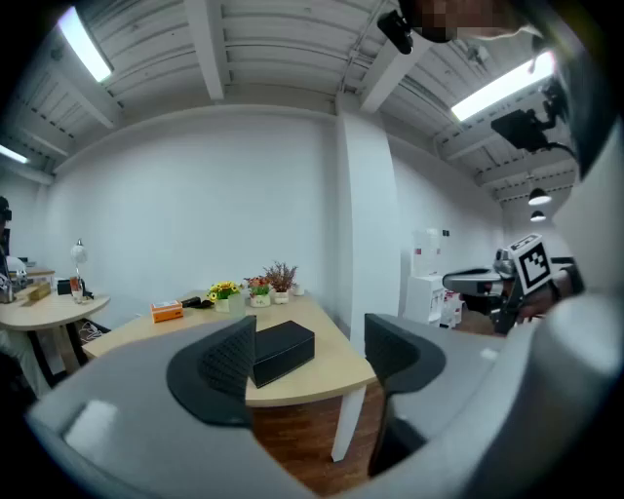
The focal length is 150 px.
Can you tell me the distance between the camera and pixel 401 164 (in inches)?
65.22

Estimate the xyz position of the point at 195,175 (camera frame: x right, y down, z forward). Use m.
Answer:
(-1.110, -0.688, 1.097)

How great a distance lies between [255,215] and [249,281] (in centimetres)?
61.3

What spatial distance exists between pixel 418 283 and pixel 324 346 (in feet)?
4.554

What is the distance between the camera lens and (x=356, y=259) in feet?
3.758

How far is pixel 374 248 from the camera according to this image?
1185mm

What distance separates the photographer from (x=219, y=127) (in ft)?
3.706

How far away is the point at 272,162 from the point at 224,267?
105.9 centimetres

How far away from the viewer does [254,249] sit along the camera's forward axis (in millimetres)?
1220

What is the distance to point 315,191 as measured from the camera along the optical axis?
1344mm

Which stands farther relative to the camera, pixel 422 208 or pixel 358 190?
pixel 422 208

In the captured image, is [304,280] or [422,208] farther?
[422,208]

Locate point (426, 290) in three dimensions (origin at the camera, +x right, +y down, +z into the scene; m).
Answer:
(1.164, 0.438, 1.256)

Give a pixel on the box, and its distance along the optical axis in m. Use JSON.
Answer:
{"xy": [286, 348], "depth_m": 0.351}

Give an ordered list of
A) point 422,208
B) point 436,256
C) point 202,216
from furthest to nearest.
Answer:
point 422,208 → point 436,256 → point 202,216

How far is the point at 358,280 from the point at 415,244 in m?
0.864

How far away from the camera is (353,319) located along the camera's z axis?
3.715 ft

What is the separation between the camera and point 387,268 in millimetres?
1212
